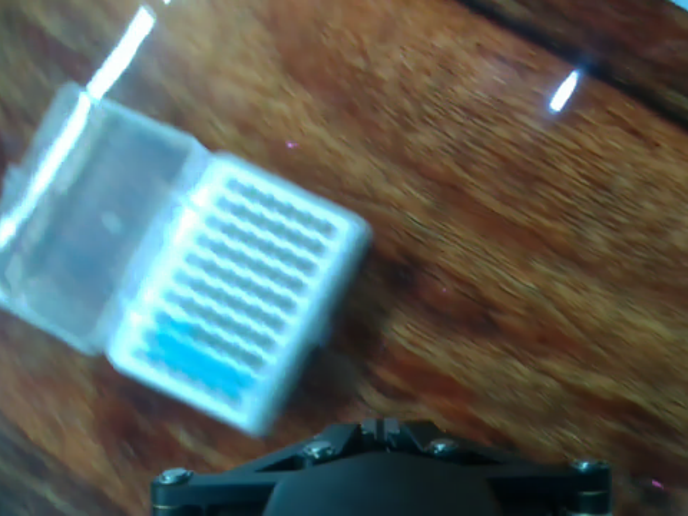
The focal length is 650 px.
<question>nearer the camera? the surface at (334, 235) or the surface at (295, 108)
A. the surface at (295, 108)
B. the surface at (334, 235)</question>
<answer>B</answer>
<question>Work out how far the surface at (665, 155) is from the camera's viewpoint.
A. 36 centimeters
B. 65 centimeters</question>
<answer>A</answer>
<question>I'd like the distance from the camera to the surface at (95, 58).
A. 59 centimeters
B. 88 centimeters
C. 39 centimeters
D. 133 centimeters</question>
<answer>C</answer>
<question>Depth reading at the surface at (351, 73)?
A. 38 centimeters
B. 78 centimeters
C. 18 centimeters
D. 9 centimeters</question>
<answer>A</answer>
